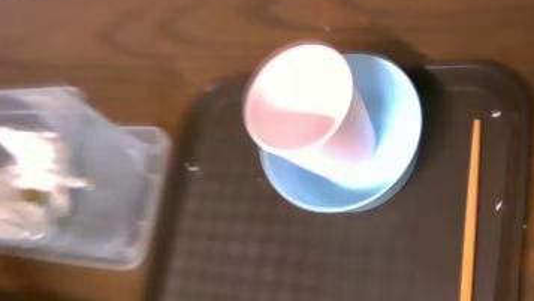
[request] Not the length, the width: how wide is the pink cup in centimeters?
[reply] Maybe 8.9 centimeters.
